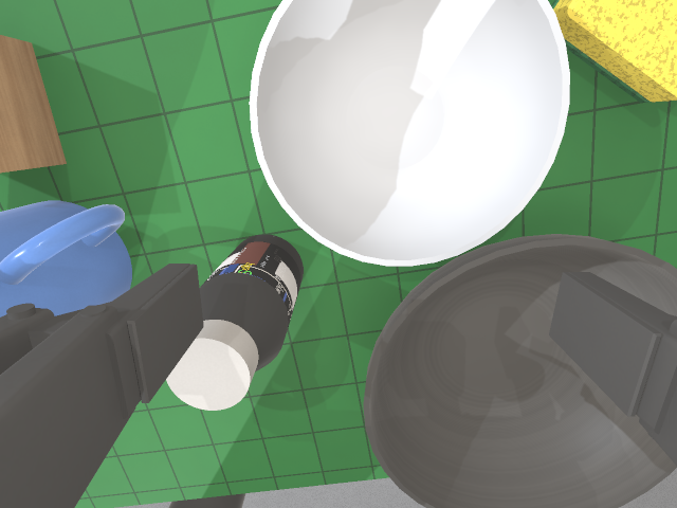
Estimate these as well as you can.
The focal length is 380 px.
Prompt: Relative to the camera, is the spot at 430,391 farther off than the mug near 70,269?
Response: Yes

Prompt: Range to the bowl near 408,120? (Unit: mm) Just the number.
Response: 195

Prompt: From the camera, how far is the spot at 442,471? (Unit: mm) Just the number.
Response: 231

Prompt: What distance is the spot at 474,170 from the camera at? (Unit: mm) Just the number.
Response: 192

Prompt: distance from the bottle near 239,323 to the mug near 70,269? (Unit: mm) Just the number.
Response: 103

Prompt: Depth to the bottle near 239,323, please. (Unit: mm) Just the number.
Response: 141

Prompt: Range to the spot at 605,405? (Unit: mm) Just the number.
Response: 228

